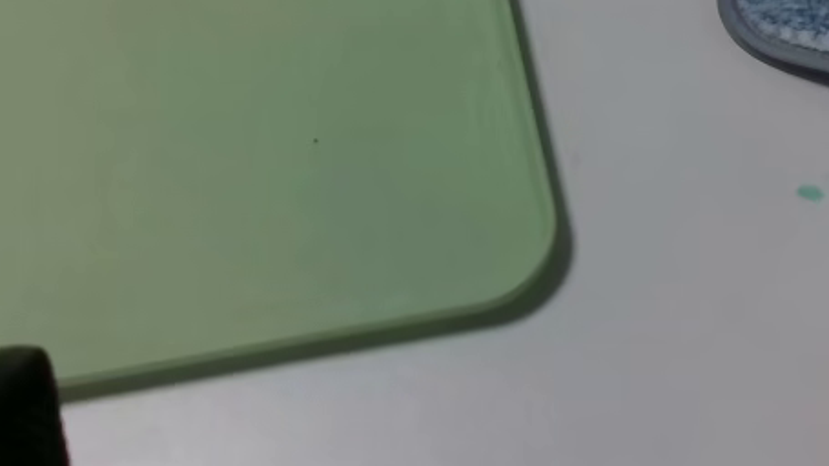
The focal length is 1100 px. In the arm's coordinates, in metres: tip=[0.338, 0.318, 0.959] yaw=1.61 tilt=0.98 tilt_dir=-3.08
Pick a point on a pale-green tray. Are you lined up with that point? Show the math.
Pale-green tray: pixel (214, 66)
Spot straight below the gripper: below the image
Error right in the image ≈ -0.119 m
Error up in the image ≈ 0.235 m
Image right, in the arm's axes = (cos(yaw), sin(yaw)) = (cos(1.61), sin(1.61)) = (-0.039, 0.999)
Image up, in the arm's axes = (-sin(yaw), cos(yaw)) = (-0.999, -0.039)
Move = error right · image right + error up · image up = -0.119 · (-0.039, 0.999) + 0.235 · (-0.999, -0.039) = (-0.230, -0.128) m
Target = tip + move = (0.338, 0.318) + (-0.230, -0.128) = (0.108, 0.190) m
Distance to move = √((-0.230)² + (-0.128)²) = 0.263 m
Lined up (within 0.02 m)? 0.263 ≥ 0.02, so no
